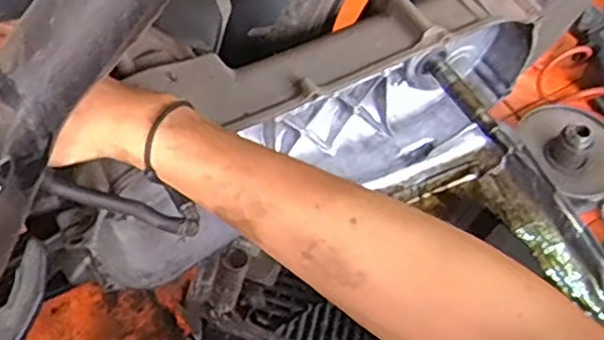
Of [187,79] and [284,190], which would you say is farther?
[187,79]

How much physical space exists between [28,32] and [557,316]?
0.287 m

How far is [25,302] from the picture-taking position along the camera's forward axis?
41.0 cm

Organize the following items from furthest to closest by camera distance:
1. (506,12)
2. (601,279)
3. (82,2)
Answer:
(601,279), (506,12), (82,2)

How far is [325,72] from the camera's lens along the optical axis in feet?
1.703

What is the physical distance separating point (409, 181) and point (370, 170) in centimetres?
25.3

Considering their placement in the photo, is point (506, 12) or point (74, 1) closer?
point (74, 1)

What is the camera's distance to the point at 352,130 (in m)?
0.695

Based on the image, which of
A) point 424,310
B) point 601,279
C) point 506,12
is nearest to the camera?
point 424,310

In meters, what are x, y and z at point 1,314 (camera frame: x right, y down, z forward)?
(-0.180, 0.086, 0.408)

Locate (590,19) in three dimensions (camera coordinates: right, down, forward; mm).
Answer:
(431, -225, 986)

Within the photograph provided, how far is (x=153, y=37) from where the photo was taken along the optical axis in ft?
1.840

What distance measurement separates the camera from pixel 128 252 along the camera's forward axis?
0.610 meters

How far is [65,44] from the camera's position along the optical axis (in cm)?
30.1

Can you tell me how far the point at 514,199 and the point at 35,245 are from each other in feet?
2.115

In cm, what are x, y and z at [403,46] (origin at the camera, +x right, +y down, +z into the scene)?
(8.1, -9.9, 53.1)

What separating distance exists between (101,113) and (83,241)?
0.439 ft

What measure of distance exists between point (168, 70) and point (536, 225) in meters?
0.562

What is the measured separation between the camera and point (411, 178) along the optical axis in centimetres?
92.0

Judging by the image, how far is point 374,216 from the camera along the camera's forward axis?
365 mm

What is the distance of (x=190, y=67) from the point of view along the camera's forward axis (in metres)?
0.514

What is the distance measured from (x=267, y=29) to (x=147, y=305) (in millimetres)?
406

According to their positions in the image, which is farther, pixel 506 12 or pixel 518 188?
pixel 518 188
